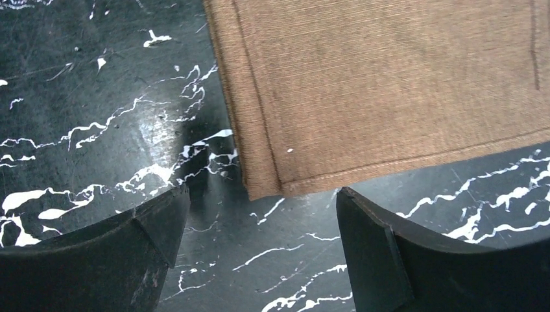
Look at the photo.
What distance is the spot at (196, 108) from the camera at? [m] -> It's roughly 0.177 metres from the lens.
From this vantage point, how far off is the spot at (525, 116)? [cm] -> The spot at (525, 116) sits about 19.5 centimetres away.
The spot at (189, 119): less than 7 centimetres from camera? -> no
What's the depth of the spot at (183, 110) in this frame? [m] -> Estimated at 0.176 metres.
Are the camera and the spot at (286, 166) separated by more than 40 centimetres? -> no
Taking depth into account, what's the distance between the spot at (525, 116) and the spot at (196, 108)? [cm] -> 22.6 centimetres or so.
